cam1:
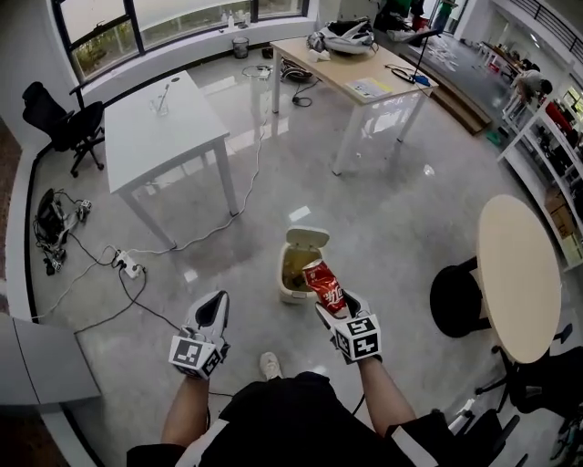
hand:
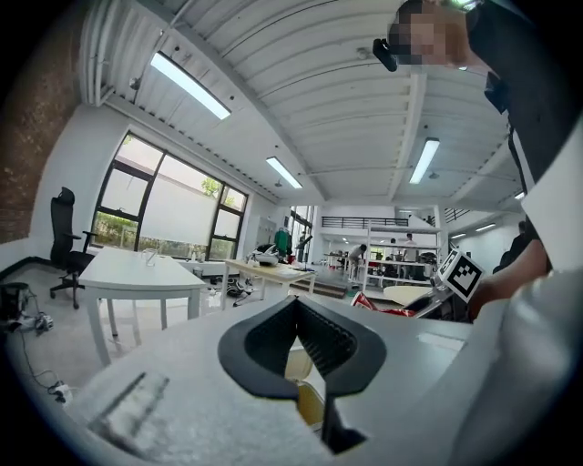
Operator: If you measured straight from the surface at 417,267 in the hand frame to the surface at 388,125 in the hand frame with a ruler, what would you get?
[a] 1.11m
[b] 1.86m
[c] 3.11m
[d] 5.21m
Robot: c
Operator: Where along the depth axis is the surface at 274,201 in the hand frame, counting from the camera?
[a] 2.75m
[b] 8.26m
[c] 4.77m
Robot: c
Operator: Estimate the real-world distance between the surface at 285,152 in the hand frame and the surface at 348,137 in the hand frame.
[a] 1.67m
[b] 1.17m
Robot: b
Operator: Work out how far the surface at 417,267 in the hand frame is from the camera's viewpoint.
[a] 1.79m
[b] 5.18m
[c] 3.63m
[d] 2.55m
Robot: d
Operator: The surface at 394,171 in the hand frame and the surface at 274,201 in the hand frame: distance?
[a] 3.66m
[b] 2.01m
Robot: a
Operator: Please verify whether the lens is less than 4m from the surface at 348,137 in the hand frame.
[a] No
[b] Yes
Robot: b
